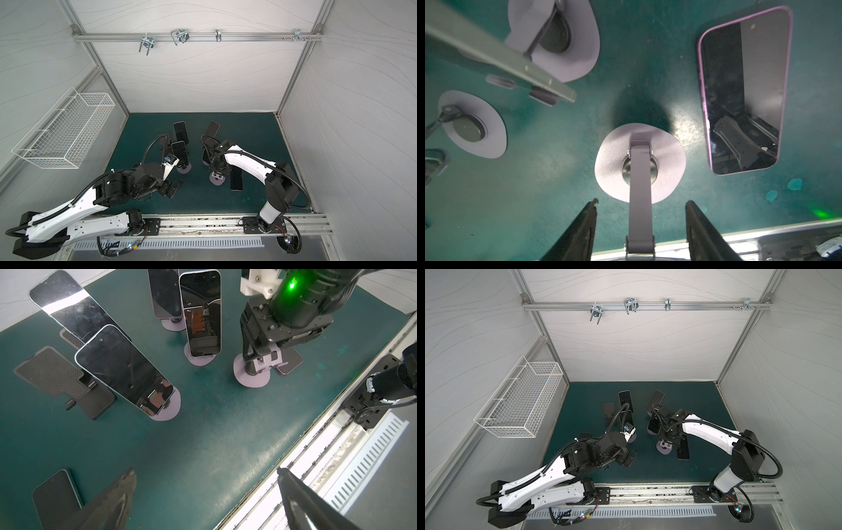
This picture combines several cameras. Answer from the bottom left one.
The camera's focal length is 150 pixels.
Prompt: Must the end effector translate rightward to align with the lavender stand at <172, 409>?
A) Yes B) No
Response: B

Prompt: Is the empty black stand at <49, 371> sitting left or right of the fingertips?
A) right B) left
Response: B

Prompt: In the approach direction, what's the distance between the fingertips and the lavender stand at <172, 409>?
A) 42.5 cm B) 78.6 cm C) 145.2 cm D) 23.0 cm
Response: D

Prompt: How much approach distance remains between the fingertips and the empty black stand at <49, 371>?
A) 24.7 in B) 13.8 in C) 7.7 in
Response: C

